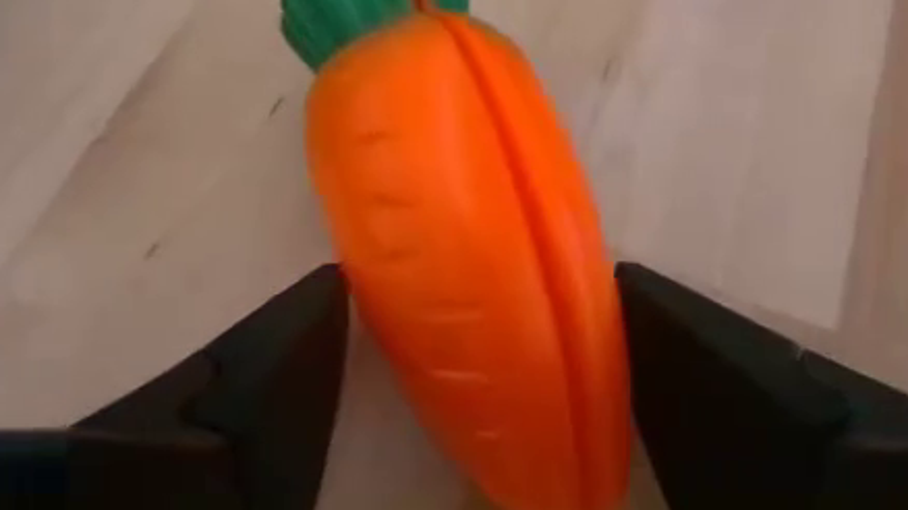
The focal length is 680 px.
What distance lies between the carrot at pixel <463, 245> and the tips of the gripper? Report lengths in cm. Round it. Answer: About 3 cm from the carrot at pixel <463, 245>.
